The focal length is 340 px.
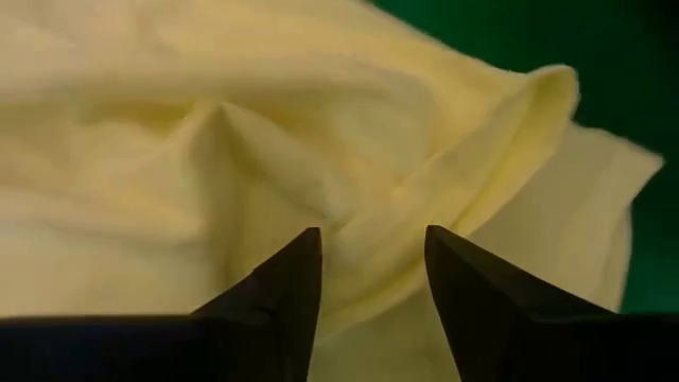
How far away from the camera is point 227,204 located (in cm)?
11.6

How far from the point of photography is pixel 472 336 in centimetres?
7.6

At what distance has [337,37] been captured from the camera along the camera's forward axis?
0.140 meters

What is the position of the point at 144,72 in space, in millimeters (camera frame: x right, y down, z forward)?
(-67, -41, 118)

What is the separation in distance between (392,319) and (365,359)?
0.050 feet

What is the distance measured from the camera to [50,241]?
10.7 centimetres

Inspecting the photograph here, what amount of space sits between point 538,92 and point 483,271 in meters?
0.100

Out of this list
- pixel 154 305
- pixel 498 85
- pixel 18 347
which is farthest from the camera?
pixel 498 85

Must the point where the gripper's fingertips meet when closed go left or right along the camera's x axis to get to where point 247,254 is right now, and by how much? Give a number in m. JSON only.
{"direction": "left", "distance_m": 0.041}

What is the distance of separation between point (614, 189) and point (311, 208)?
126 millimetres

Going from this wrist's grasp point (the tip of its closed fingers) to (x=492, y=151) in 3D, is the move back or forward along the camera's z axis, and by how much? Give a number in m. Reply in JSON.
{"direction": "forward", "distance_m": 0.024}

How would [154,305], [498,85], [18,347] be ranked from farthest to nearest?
[498,85]
[154,305]
[18,347]

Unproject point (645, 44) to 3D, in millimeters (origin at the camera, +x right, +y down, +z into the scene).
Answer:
(153, -73, 170)

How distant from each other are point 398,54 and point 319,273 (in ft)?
0.312

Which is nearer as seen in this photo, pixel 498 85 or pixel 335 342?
pixel 335 342

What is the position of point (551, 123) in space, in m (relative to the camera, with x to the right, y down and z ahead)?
(0.085, -0.027, 0.136)

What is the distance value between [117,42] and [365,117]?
0.095m

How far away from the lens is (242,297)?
64 millimetres

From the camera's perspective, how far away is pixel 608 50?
0.166m

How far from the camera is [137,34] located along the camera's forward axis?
0.420 feet

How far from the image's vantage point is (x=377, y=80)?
0.124 m

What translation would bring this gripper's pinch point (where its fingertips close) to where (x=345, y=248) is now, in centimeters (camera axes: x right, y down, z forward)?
(-0.8, 0.1, 0.5)

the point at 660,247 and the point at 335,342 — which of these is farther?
the point at 660,247

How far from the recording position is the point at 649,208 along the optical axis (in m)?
0.145

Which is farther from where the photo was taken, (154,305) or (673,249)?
(673,249)

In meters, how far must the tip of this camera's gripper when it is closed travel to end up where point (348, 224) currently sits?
0.013
